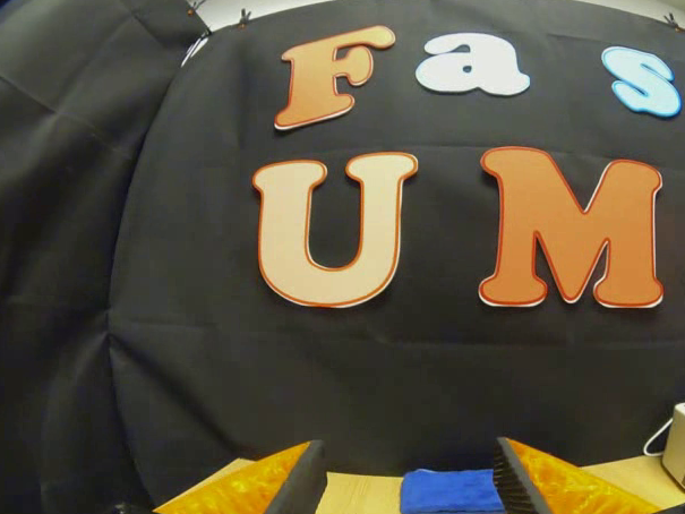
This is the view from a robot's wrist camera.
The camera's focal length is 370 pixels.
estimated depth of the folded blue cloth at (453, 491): 45.7 cm
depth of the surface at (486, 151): 58.5 cm
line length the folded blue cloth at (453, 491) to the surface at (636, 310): 49.6 cm
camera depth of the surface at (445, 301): 56.3 cm
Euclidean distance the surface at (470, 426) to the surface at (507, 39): 92.0 cm
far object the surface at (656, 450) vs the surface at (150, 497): The surface at (150, 497)
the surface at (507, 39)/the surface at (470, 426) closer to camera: The surface at (470, 426)
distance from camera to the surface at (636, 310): 49.0 cm
